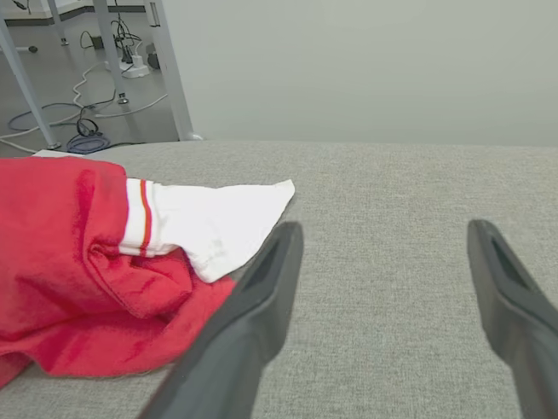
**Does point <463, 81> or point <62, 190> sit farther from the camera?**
From the camera's viewpoint, the farther of point <463, 81> and point <62, 190> is point <463, 81>.

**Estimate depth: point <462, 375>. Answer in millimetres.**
Point <462, 375> is at a depth of 202 millimeters.

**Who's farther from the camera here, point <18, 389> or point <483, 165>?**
Between point <18, 389> and point <483, 165>, the greater distance from the camera belongs to point <483, 165>.

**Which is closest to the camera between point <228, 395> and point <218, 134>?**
Between point <218, 134> and point <228, 395>, the nearer to the camera turns out to be point <228, 395>.

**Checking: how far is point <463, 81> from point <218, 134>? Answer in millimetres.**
Measured in 3D, the distance from point <463, 81> to point <218, 134> is 423 millimeters.

